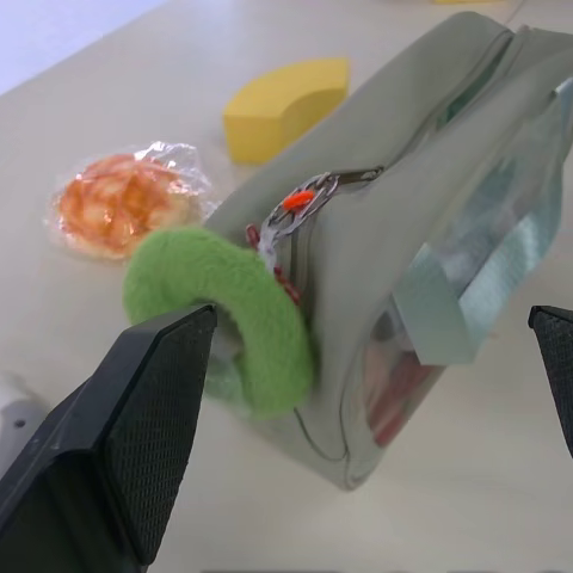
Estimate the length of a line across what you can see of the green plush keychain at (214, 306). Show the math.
Physical span ≈ 6.7 cm
Opposite edges: (144, 241), (306, 392)
Apparent span = √((306 − 144)² + (392 − 241)²) = 221 px
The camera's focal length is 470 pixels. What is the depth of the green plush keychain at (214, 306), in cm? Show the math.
Depth = focal length × physical span / apparent span = 470 × 6.7 / 221 = 14.2 cm
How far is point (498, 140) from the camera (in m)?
0.190
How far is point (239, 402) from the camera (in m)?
0.152
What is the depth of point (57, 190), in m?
0.358
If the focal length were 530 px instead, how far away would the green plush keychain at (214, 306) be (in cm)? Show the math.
Depth = focal length × physical span / apparent span = 530 × 6.7 / 221 = 16.1 cm
